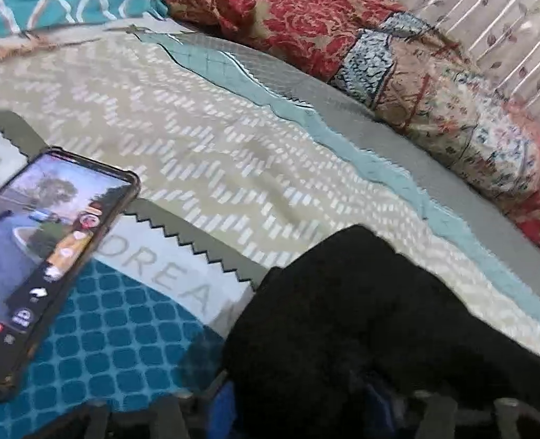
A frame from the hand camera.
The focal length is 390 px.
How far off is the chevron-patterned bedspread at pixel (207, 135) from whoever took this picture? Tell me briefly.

Close to 317 mm.

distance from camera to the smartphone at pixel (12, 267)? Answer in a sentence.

The smartphone at pixel (12, 267) sits about 147 mm away.

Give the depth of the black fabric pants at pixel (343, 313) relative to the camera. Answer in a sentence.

It's roughly 155 mm from the lens.

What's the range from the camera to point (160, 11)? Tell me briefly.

Looks like 576 mm.

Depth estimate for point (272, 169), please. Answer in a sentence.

That's 310 mm.

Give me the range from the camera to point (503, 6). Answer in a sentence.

It's about 969 mm away.

